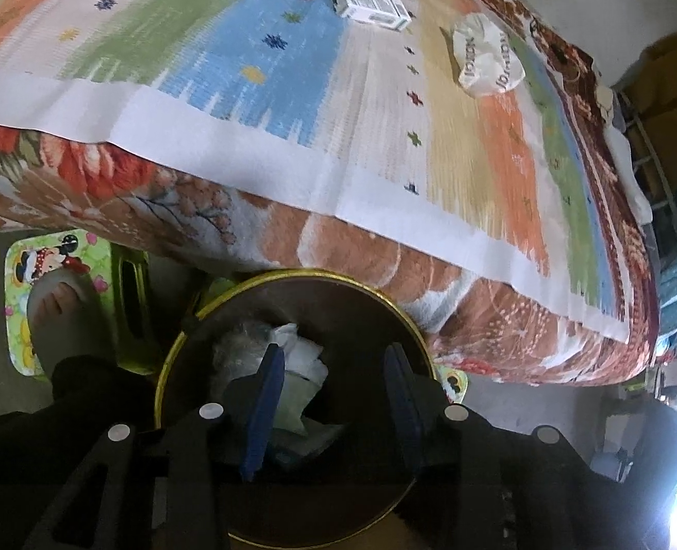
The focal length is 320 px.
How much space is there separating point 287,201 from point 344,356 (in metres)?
0.25

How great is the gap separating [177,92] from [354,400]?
376 millimetres

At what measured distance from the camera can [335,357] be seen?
0.41 m

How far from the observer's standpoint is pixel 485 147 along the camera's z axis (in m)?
0.32

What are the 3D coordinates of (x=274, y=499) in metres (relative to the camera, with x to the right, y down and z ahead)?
(-0.061, 0.217, 0.246)

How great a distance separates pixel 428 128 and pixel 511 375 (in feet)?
1.34

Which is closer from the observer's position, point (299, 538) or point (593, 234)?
point (299, 538)

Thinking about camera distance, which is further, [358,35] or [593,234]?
[593,234]

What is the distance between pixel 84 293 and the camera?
33.1cm

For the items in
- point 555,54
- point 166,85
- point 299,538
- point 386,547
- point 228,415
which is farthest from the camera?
point 555,54

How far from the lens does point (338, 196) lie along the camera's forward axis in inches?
8.33

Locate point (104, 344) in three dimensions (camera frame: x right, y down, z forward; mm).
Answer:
(-326, 96, 347)

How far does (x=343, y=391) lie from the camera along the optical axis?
404mm

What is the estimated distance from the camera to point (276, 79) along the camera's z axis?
0.687ft

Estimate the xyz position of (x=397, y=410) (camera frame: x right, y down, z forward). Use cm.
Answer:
(1.8, 4.1, 8.8)

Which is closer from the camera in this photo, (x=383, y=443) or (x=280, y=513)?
(x=280, y=513)

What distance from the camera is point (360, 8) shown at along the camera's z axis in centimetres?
26.4

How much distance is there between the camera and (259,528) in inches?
7.81

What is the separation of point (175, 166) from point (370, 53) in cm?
23.2

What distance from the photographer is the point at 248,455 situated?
67mm

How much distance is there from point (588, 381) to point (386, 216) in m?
0.63

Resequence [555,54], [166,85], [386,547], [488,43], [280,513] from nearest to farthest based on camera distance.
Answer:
[166,85], [280,513], [386,547], [488,43], [555,54]

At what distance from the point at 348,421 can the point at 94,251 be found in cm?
44.5
